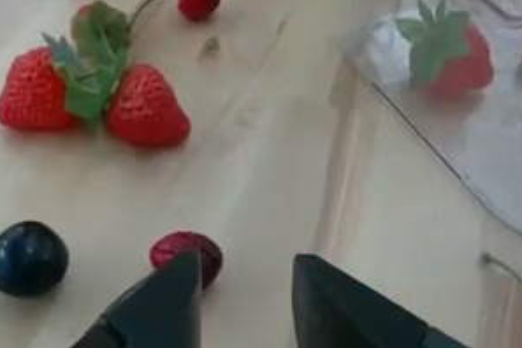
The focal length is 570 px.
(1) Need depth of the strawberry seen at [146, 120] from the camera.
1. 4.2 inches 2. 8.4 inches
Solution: 2
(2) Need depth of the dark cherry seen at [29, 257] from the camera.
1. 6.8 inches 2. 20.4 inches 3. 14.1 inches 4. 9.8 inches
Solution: 1
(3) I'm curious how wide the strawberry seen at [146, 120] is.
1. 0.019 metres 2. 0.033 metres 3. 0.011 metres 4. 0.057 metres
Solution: 2
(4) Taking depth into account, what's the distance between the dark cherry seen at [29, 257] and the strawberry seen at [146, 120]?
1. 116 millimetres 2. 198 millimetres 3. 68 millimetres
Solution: 3
